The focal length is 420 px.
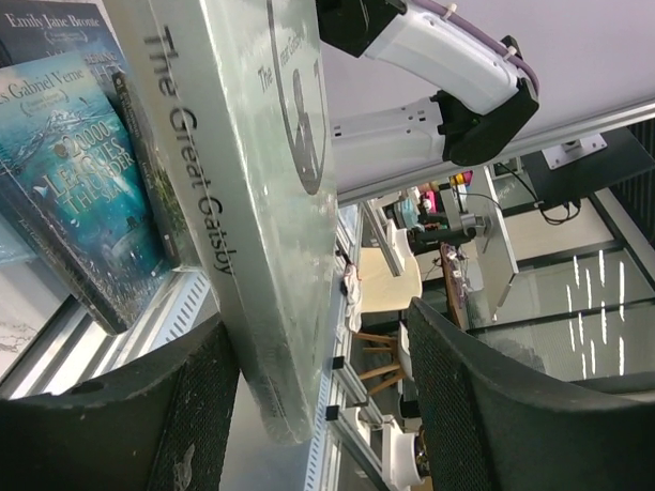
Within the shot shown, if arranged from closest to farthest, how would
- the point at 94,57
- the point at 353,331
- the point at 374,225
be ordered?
the point at 94,57
the point at 353,331
the point at 374,225

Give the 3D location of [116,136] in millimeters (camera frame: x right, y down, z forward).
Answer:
(-205, -106, 404)

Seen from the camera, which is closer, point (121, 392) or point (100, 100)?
point (121, 392)

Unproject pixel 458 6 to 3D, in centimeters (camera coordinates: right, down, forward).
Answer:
(22.0, -40.0, 69.3)

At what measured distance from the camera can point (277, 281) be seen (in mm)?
111

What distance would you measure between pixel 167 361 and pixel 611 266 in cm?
600.9

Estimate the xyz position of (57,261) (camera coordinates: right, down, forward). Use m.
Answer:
(-0.211, 0.013, 0.324)

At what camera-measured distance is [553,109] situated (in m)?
0.785

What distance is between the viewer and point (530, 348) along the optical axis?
507.6 cm

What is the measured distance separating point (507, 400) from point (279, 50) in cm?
12.8

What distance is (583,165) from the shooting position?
89.1 cm

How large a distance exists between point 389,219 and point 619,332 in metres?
4.526

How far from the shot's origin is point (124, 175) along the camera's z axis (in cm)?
40.3

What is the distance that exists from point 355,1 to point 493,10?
0.509 m

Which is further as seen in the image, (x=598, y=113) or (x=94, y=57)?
(x=598, y=113)

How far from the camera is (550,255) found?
17.473ft

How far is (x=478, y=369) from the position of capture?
0.261 feet

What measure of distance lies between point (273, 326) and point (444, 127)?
0.430m

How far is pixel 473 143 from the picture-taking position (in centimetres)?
48.7

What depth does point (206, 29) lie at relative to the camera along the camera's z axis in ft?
0.257

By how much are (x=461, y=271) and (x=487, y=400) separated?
171.39 inches

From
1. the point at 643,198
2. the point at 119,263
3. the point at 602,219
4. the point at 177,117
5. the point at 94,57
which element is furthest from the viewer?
the point at 602,219

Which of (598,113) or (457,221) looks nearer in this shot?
(598,113)
